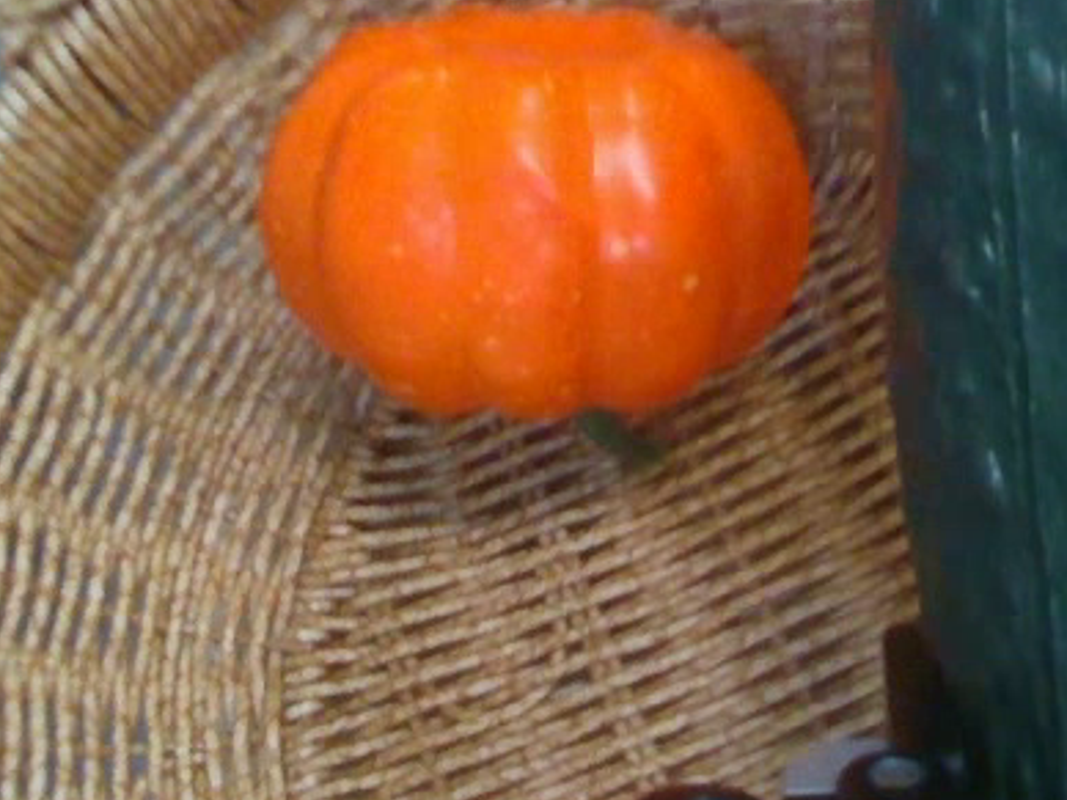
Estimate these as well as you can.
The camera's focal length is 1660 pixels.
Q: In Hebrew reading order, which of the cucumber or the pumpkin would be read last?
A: The pumpkin.
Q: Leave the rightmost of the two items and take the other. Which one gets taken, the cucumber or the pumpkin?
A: The pumpkin.
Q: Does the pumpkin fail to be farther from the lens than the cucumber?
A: No.
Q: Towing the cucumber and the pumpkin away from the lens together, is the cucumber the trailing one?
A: Yes.
